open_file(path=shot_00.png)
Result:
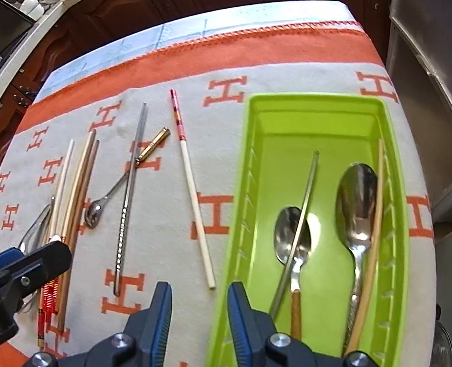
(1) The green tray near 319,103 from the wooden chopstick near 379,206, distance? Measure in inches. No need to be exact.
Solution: 4
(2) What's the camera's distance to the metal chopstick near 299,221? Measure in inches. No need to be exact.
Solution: 7
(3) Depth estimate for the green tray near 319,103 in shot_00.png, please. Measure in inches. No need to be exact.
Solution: 8
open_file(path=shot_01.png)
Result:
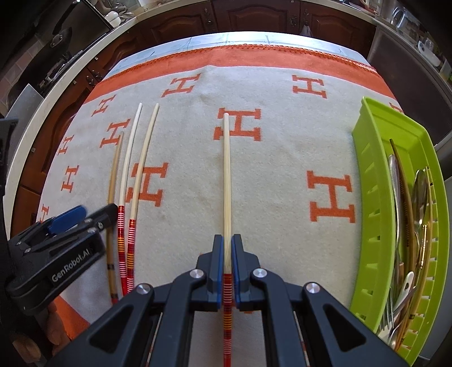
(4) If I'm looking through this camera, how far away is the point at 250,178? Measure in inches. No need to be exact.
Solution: 6
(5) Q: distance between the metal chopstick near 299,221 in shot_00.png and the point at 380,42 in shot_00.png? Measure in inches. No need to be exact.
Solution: 39
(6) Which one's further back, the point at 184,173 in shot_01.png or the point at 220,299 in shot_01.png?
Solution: point at 184,173 in shot_01.png
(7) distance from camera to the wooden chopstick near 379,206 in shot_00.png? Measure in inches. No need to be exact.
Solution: 7
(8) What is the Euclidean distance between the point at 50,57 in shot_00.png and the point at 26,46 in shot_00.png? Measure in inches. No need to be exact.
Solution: 5
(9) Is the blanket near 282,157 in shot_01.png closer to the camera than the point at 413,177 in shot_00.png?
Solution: Yes
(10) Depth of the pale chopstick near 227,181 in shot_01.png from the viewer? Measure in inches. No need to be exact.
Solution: 6
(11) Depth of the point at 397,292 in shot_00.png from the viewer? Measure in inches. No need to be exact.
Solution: 5
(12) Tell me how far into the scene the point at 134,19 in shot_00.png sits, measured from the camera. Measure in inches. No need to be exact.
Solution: 31
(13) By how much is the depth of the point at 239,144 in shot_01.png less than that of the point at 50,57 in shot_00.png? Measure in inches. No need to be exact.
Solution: 19
